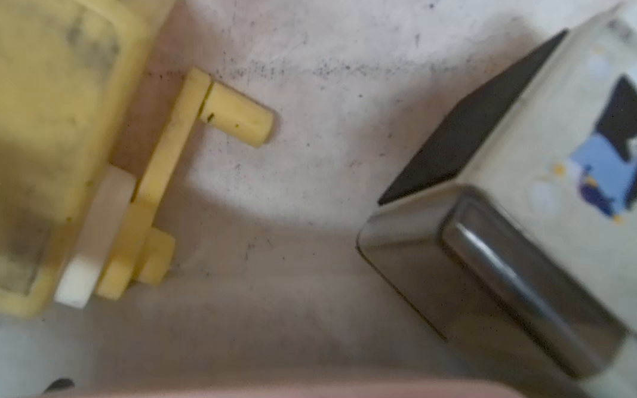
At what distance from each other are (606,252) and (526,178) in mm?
17

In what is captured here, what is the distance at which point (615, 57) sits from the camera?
0.082 metres

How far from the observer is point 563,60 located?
8.2 centimetres

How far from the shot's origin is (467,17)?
108 mm

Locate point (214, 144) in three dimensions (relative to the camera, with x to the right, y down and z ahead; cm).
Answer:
(-2.9, -1.4, 10.5)

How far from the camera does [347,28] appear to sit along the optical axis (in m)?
0.104

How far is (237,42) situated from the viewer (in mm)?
99

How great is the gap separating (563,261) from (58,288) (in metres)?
0.100

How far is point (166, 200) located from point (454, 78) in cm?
8.3

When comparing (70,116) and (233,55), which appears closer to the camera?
(70,116)

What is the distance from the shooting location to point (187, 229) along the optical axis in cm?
10.9

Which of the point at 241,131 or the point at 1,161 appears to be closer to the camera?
the point at 1,161

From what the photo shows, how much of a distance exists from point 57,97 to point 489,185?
7.5 centimetres

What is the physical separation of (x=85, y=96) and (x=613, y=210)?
0.302ft

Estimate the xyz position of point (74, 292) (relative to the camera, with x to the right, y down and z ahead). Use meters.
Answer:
(-0.058, 0.021, 0.088)

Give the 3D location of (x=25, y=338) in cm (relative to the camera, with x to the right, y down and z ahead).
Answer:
(-8.0, 3.5, 9.9)

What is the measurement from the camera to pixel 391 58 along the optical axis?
0.355ft

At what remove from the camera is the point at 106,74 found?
61 mm

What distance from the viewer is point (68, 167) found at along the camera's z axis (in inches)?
2.64

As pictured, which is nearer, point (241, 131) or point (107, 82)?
point (107, 82)
